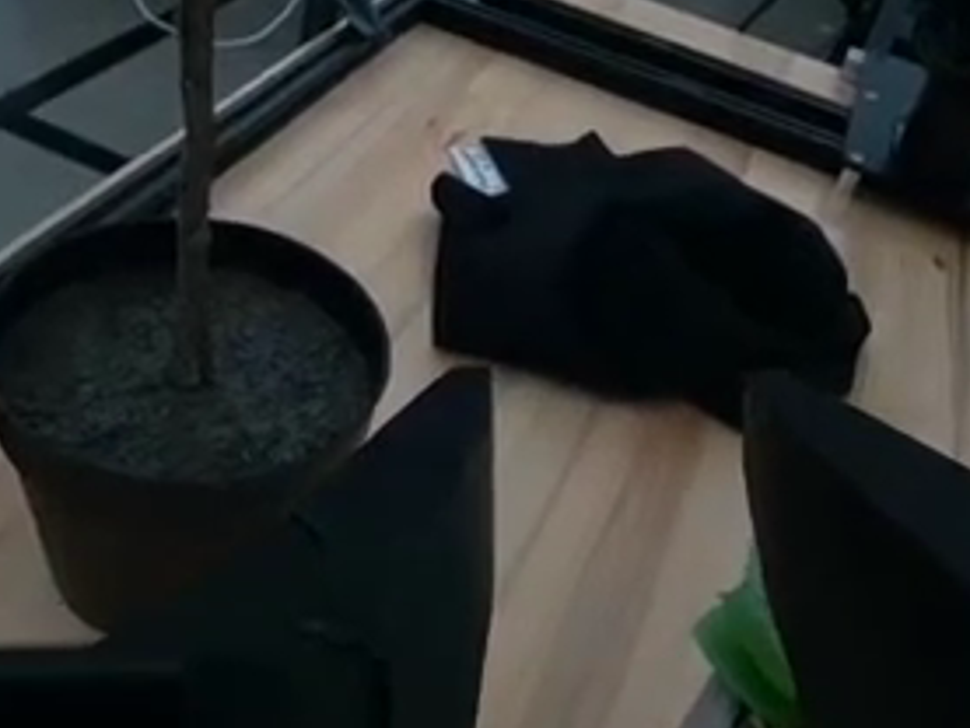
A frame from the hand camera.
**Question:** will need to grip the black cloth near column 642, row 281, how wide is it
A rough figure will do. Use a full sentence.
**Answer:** The true width of the black cloth near column 642, row 281 is 123 millimetres.

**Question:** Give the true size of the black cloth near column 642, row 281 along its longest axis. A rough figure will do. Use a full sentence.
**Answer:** Tip to tip, the black cloth near column 642, row 281 measures about 212 millimetres.

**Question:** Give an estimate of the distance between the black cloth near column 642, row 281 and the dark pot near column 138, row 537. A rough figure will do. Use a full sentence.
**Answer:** The vector from the black cloth near column 642, row 281 to the dark pot near column 138, row 537 has a length of 257 millimetres.

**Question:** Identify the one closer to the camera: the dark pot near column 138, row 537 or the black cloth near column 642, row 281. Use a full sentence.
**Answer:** The nearer to the camera, of the dark pot near column 138, row 537 and the black cloth near column 642, row 281, is the dark pot.

